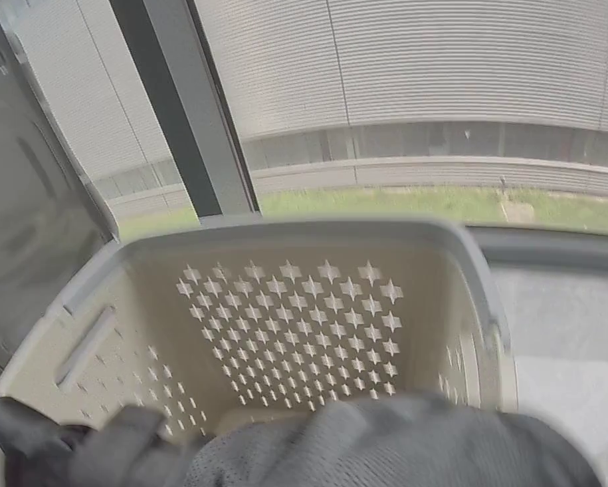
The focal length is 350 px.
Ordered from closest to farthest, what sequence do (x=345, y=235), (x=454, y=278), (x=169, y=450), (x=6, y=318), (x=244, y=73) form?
(x=169, y=450), (x=454, y=278), (x=345, y=235), (x=6, y=318), (x=244, y=73)

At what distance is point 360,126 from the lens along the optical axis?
0.75m

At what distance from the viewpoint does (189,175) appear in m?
0.72

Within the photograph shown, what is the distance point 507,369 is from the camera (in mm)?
162

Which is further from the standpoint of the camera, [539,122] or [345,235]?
[539,122]

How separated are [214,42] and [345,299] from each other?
635mm

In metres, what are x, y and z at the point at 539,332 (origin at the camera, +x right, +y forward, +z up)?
(0.460, 0.592, -0.144)

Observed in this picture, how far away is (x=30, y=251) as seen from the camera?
1.571 feet

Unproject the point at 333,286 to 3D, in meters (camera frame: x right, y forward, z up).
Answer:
(0.030, 0.353, -0.043)

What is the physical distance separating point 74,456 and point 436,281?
1.015 ft

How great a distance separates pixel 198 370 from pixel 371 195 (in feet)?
1.84

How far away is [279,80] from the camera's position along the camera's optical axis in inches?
28.65

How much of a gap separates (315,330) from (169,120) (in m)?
0.52

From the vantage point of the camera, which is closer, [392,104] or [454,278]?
[454,278]

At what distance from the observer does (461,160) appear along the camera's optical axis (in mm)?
736

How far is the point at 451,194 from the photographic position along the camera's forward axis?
77.8 centimetres

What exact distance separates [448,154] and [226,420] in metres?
0.69

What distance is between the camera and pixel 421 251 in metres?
0.29

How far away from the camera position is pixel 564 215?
2.378 feet

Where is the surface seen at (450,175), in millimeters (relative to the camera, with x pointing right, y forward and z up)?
(319, 759, 157)

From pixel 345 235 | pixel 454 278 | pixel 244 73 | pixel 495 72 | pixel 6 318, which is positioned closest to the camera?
pixel 454 278

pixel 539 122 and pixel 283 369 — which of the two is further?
pixel 539 122

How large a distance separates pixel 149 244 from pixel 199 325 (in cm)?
13.0
